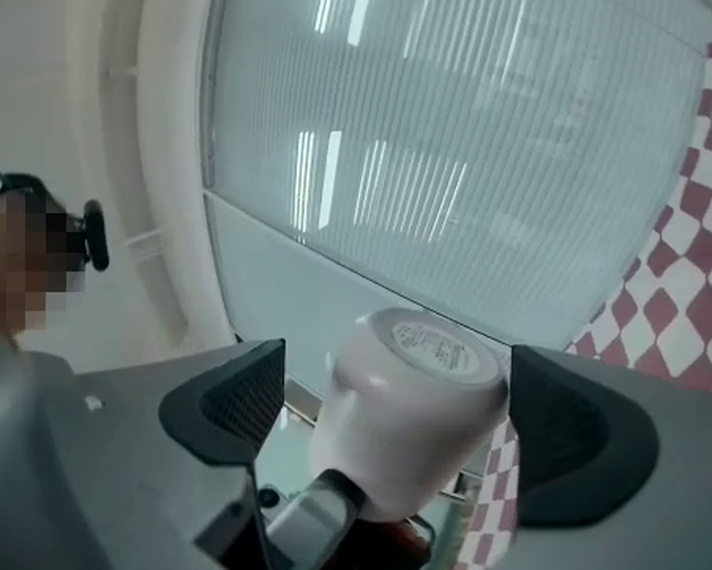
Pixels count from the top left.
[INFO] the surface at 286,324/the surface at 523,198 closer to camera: surface at 523,198
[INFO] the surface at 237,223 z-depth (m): 1.200
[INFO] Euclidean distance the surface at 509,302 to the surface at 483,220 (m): 0.273
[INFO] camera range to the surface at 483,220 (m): 0.562
